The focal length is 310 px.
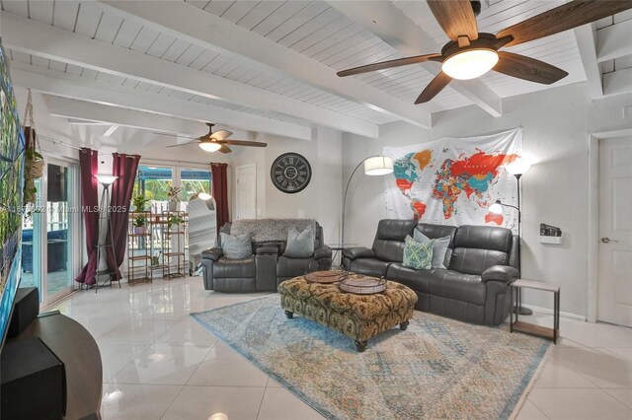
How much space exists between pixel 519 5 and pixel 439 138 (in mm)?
2497

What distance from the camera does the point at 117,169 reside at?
199 inches

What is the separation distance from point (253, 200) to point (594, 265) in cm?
516

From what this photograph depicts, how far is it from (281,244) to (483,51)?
4.00 m

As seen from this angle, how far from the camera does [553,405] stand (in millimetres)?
1979

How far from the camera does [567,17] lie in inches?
61.3

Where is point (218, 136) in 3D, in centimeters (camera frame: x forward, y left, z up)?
(425, 133, 101)

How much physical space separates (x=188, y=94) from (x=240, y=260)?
233 centimetres

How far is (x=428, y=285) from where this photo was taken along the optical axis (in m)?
3.58

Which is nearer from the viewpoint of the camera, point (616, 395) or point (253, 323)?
point (616, 395)

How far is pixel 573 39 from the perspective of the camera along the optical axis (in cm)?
254

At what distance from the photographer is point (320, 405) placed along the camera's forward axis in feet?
6.48

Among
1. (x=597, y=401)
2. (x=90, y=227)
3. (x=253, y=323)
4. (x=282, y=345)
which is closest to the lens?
(x=597, y=401)

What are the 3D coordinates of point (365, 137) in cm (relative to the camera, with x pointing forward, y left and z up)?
(549, -88, 128)

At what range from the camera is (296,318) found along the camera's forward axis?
341 centimetres

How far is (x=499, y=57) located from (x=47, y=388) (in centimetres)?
270

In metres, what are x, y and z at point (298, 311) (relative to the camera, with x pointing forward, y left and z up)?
(3.19, 0.18, -1.04)

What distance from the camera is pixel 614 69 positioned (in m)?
3.13

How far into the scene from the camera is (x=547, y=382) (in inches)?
87.8

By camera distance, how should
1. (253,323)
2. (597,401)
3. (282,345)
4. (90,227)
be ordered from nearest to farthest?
(597,401) → (282,345) → (253,323) → (90,227)

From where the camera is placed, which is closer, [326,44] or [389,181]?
[326,44]

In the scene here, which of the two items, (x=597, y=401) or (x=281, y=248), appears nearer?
(x=597, y=401)

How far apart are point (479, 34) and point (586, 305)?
3310 millimetres
